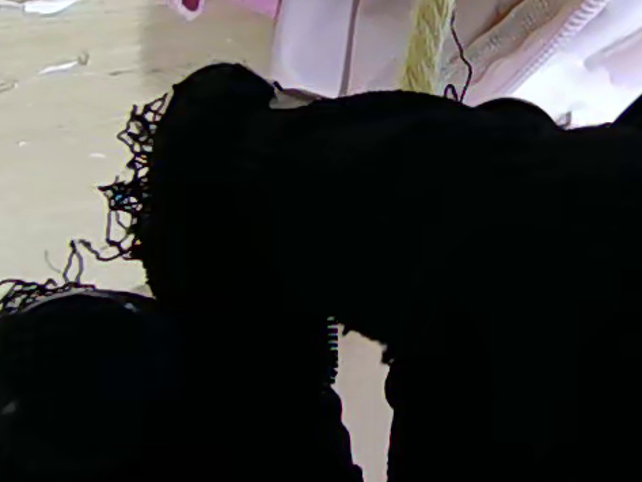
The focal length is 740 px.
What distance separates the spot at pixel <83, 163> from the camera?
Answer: 327 millimeters
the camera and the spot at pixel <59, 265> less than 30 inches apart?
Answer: yep
